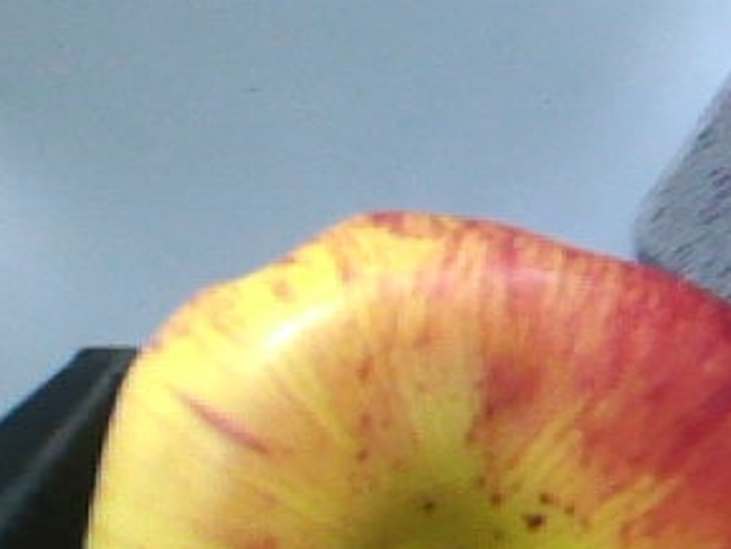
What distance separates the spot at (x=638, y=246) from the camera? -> 1 ft.
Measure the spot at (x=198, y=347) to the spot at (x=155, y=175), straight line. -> 4 ft.
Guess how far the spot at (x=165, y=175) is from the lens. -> 4 ft.
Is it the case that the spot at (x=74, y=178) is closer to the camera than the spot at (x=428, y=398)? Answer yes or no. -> No.
